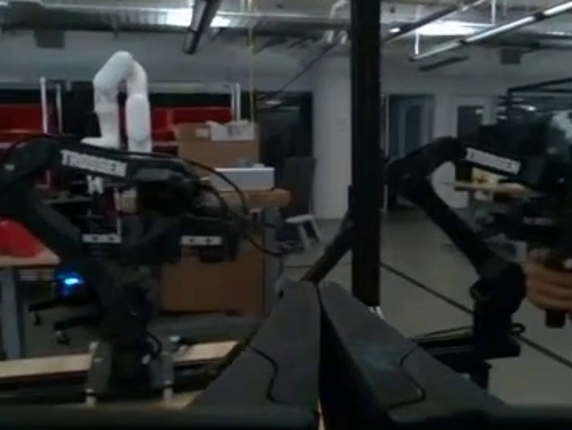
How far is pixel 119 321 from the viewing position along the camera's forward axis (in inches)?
28.78

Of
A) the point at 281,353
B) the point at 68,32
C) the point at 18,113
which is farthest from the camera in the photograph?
the point at 68,32

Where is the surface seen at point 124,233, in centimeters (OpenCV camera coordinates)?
(-19.7, 2.2, 62.6)

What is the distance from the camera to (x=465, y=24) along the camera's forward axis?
4936 millimetres

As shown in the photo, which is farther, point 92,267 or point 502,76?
point 502,76

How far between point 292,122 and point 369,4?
443.2cm

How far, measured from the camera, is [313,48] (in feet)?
17.034

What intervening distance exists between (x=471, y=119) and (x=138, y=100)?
397.5cm

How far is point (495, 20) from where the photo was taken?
4869 mm

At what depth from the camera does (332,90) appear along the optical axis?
17.052 ft

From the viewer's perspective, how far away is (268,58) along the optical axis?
511.6 centimetres

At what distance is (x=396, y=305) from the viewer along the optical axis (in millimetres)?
4010

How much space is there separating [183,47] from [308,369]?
207.00 inches

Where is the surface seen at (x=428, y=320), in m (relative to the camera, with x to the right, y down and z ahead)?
(1.008, 0.744, 3.692)

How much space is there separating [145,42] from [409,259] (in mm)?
3321

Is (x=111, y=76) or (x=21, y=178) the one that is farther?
(x=111, y=76)

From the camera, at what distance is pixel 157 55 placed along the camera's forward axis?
4.936m

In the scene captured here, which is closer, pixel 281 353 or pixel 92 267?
pixel 281 353

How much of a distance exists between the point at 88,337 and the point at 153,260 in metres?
2.921

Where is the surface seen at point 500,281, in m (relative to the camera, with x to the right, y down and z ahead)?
(0.357, 0.111, 0.870)

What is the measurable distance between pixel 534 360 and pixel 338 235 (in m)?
2.833

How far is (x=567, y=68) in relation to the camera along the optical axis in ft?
17.747

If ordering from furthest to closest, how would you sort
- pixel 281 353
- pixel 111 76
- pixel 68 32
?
pixel 68 32, pixel 111 76, pixel 281 353
